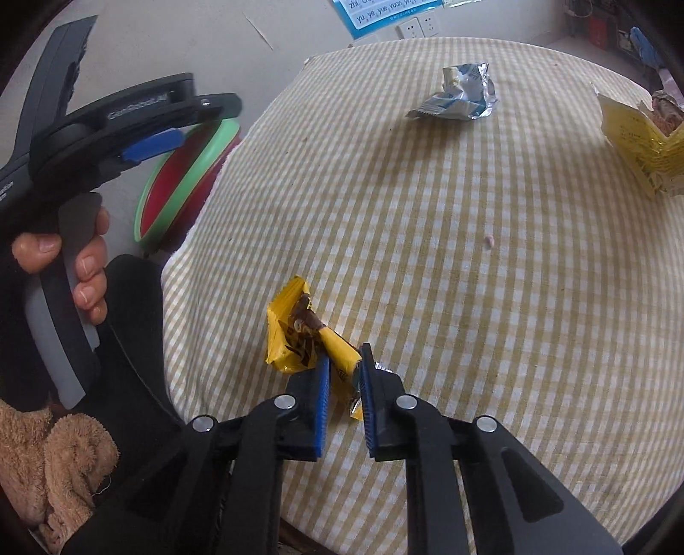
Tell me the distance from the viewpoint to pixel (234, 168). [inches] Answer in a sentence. Along the camera's viewing axis, pixel (234, 168) is 11in out.
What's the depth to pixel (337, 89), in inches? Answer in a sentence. The scene depth at pixel (337, 89) is 10in.
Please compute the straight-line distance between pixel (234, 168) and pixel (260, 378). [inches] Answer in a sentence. A straight line from pixel (234, 168) to pixel (260, 378) would be 9in long.
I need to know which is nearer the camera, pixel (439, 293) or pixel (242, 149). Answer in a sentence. Weighing pixel (439, 293) against pixel (242, 149) for camera distance, the nearer is pixel (439, 293).
